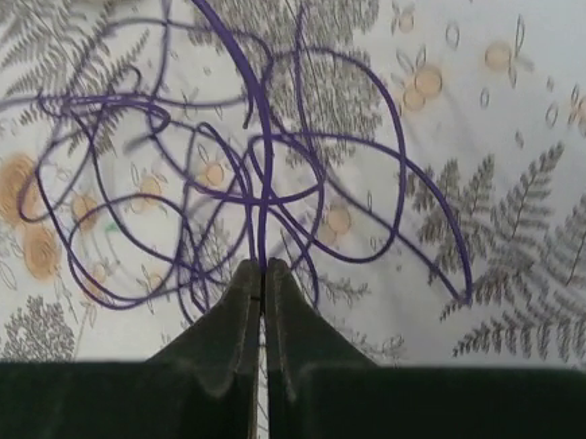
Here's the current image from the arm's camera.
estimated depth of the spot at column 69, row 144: 27.1 cm.
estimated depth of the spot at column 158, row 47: 24.6 cm.
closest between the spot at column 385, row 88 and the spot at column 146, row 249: The spot at column 385, row 88.
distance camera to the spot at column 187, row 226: 23.5 cm.
